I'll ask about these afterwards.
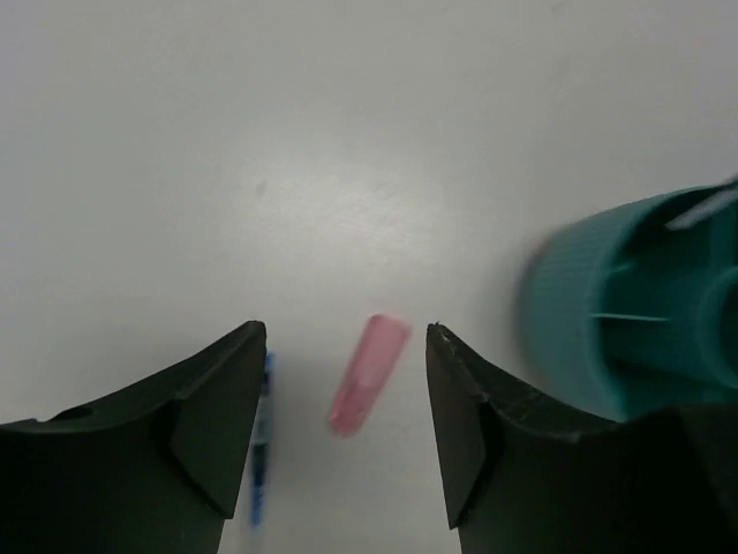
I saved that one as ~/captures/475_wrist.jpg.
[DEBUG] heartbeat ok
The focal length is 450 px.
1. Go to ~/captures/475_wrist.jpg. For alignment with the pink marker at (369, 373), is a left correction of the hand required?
No.
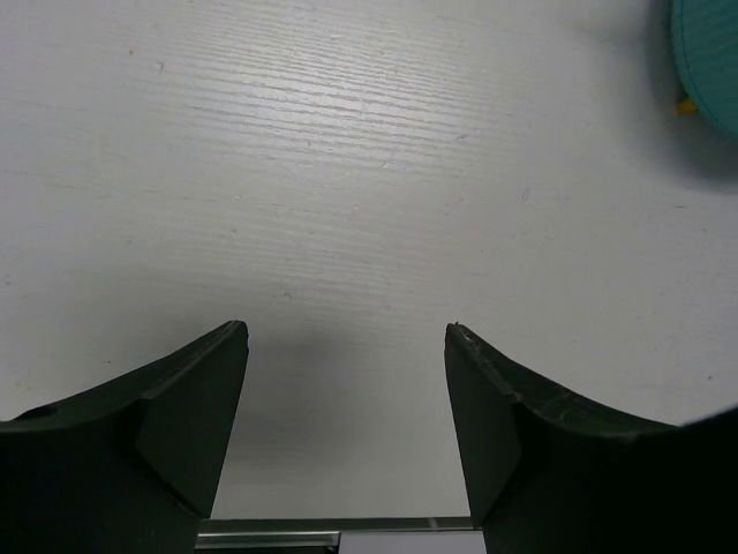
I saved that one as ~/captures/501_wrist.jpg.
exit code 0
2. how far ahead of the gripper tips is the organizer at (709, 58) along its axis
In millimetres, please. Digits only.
146
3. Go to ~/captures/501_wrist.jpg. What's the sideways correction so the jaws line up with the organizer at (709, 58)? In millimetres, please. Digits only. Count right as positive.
177
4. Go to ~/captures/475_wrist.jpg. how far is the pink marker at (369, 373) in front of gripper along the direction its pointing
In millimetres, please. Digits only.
63
